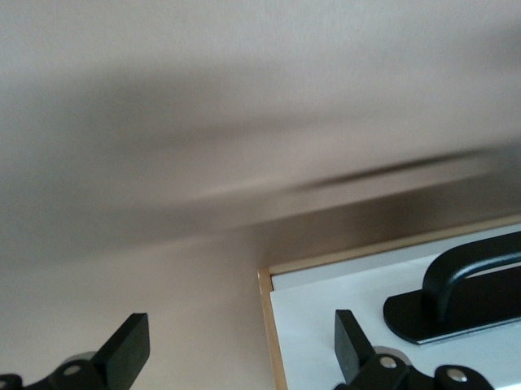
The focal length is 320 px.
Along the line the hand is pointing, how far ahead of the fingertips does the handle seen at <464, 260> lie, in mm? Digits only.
45

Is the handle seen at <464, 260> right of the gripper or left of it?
right

